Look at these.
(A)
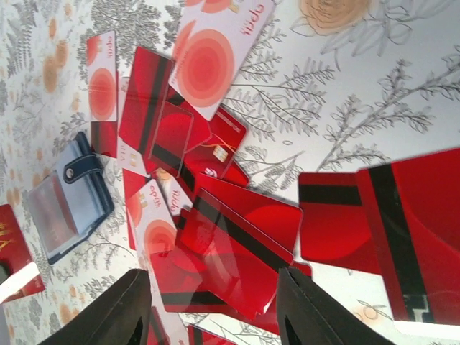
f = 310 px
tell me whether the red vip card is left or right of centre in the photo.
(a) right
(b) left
(a)
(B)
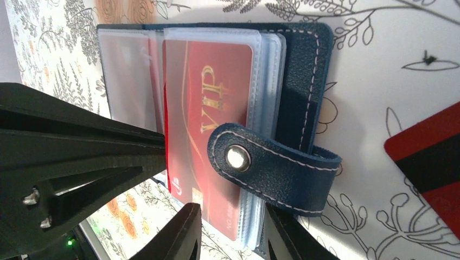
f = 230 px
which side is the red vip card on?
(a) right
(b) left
(a)
